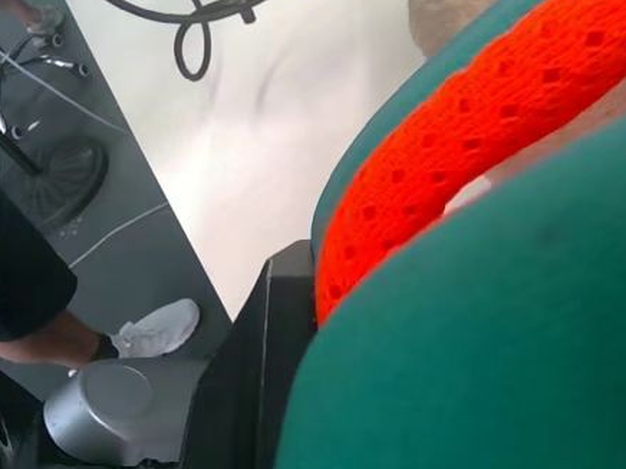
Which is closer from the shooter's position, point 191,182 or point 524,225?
point 524,225

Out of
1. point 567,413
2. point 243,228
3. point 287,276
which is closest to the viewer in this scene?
point 567,413

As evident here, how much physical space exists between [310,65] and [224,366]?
1.179ft

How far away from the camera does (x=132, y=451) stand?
43.6 centimetres

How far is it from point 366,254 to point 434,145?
0.047 feet

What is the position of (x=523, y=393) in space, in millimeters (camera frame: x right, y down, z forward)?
(19, 14, 52)

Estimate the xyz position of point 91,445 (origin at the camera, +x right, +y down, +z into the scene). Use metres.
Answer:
(-0.169, 0.161, 0.430)

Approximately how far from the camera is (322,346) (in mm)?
63

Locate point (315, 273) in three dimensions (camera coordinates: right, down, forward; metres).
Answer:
(0.000, 0.005, 0.071)

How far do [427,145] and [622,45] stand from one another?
0.074 feet

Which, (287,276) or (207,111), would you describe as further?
(207,111)

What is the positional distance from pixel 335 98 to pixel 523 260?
1.096 ft

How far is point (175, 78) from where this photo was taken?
442 mm

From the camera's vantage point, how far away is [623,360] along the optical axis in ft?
0.168

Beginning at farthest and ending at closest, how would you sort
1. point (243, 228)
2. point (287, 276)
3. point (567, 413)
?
point (243, 228) > point (287, 276) > point (567, 413)

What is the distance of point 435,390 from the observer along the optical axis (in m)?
0.054

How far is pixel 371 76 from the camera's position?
0.378 m

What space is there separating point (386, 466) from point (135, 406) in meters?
0.435

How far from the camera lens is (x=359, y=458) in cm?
5.5

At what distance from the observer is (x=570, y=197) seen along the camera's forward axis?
0.181ft

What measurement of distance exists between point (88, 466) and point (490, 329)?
43.7cm

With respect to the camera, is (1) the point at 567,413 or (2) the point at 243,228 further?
(2) the point at 243,228

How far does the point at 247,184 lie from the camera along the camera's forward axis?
13.97 inches
